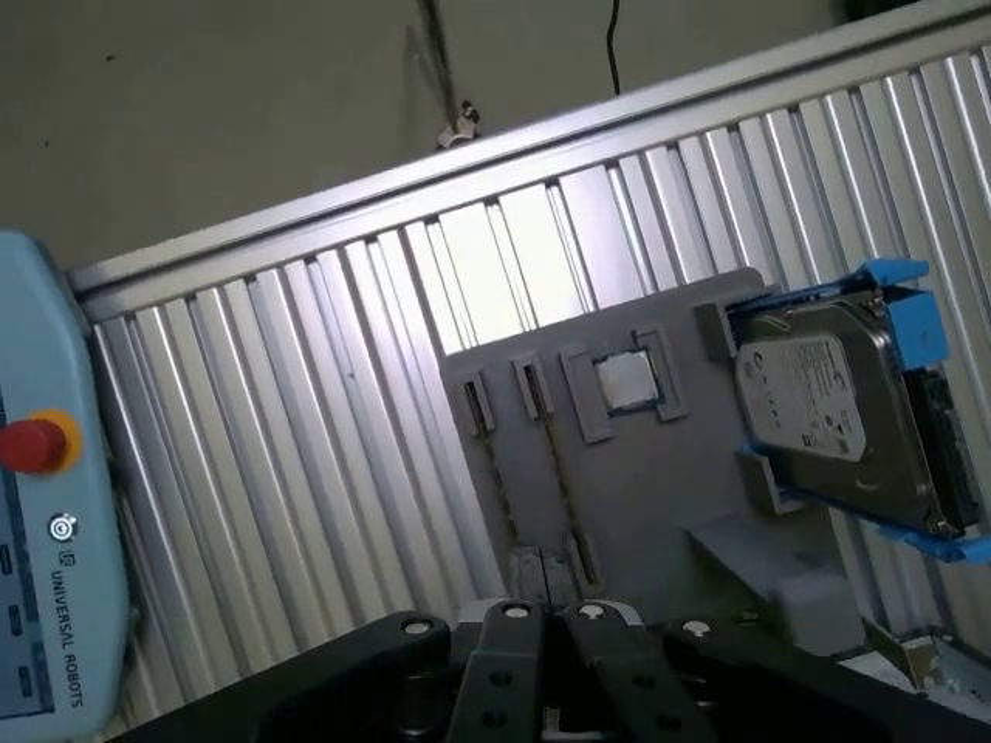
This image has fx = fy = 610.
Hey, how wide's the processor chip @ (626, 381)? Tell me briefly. A gripper closing on the processor chip @ (626, 381) needs an opening of about 32 mm.
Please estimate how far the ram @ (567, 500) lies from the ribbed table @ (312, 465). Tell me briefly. Measured in 3D, the distance from the ram @ (567, 500) to the ribbed table @ (312, 465) is 161 mm.
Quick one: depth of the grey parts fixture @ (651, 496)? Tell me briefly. In camera coordinates, the grey parts fixture @ (651, 496) has a depth of 377 mm.
